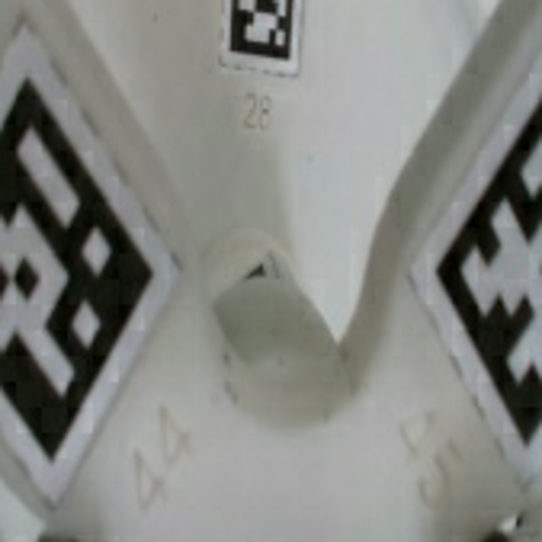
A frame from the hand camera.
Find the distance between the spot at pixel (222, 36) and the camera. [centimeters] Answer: 16.5 centimeters, roughly.
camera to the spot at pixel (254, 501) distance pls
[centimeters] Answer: I'd estimate 6.8 centimeters.
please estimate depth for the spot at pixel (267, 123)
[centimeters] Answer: It's about 17.0 centimeters away.
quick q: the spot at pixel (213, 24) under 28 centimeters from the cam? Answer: yes
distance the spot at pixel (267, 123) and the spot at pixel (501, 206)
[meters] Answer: Best guess: 0.114 meters.
